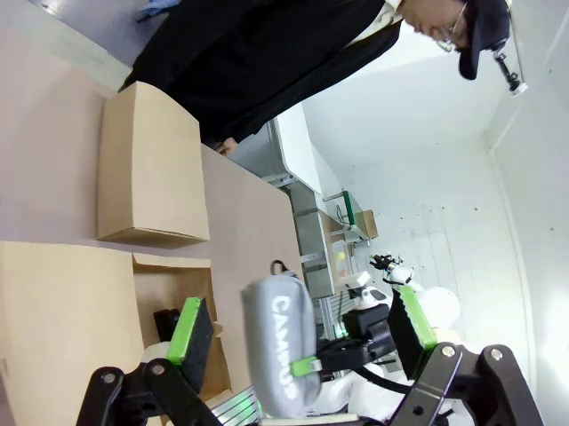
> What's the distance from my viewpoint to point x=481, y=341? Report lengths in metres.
2.765 m
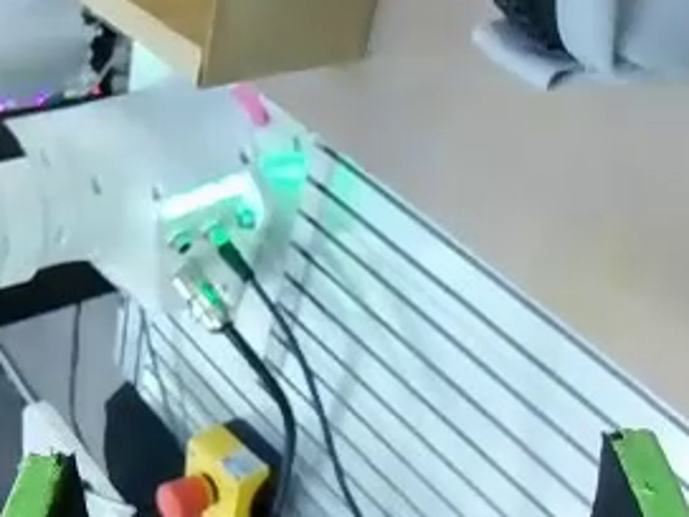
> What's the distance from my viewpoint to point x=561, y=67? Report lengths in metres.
0.261 m
